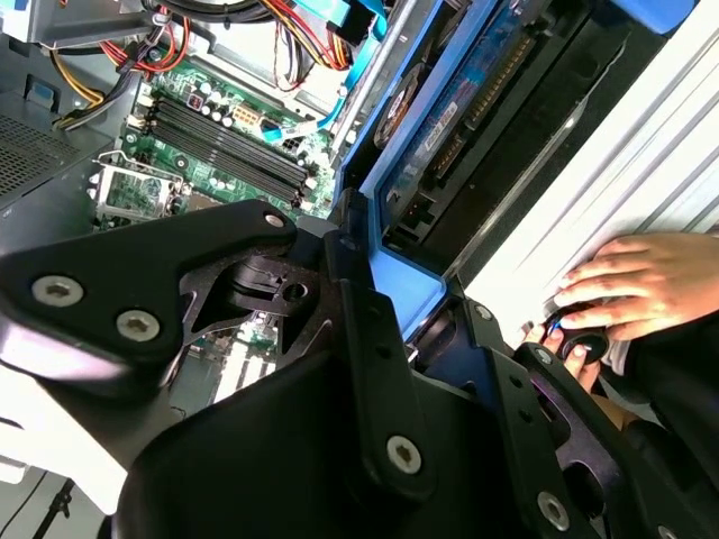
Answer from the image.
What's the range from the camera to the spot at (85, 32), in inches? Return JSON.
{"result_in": 9.4}
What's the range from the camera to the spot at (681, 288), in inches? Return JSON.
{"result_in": 15.8}
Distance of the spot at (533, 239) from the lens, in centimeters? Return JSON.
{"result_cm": 43.8}
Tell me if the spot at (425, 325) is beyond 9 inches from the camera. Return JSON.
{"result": false}
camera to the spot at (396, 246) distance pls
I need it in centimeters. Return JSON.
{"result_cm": 14.2}
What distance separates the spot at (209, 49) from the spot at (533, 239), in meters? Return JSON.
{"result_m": 0.334}
